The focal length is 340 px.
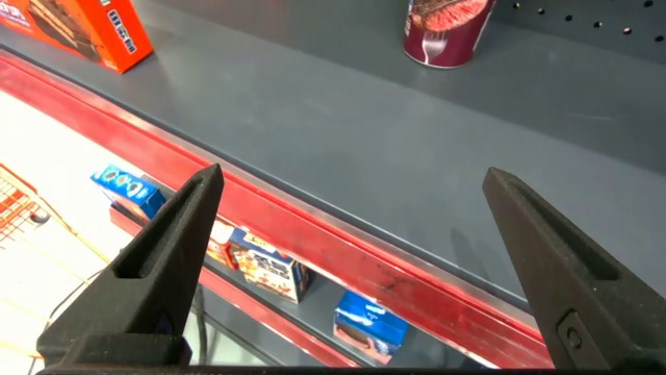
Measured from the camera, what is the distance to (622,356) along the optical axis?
0.06m

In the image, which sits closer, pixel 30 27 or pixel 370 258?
pixel 370 258

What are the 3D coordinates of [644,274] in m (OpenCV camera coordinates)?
(0.208, 0.058, 0.221)

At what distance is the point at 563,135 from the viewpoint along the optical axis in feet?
0.96

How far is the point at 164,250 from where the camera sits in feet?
0.27

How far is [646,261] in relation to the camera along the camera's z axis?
0.23m

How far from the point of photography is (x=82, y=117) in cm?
32.1

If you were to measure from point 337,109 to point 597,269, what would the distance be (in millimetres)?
245

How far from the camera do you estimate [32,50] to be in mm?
341

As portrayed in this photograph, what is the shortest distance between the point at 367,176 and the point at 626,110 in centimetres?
26.4

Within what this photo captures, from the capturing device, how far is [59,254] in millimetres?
1298

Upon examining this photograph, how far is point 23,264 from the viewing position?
4.287ft

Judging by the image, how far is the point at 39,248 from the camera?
1.31 metres

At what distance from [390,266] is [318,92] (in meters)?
0.17

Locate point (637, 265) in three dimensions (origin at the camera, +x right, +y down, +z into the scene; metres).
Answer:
(0.207, 0.052, 0.225)

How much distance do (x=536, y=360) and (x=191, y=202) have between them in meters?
0.23

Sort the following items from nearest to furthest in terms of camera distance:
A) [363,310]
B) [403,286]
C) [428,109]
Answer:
[403,286], [428,109], [363,310]

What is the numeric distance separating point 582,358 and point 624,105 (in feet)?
1.15

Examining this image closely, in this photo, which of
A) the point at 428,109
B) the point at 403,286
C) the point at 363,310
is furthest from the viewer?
the point at 363,310

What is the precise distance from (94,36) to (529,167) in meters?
0.38

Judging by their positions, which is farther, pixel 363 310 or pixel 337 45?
pixel 363 310

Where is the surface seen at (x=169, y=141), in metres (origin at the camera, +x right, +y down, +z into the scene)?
(-0.134, -0.038, 0.282)
